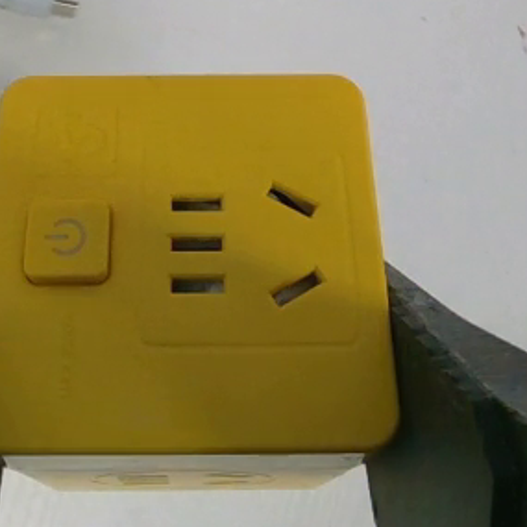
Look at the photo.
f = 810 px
### Reading the photo left to right like a line of English text, do you come to the power button at (71,245) before or after the photo's centre?
Before

### If you read the photo like a line of Hebrew text, does the power button at (71,245) come before or after the middle?
After

